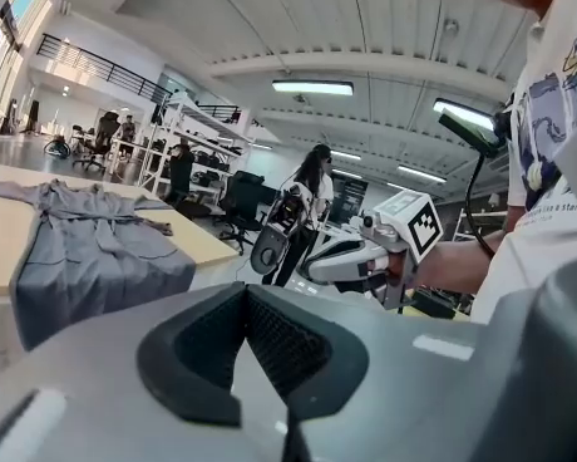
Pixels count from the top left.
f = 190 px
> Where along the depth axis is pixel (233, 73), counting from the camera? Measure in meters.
2.345 meters
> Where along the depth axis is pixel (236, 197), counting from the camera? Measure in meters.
2.848 meters
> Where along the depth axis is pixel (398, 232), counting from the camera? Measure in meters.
0.244 meters
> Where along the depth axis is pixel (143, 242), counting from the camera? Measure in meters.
0.508 meters
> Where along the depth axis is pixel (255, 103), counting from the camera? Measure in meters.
3.842 meters
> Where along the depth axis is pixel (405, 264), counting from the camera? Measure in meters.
0.241 meters
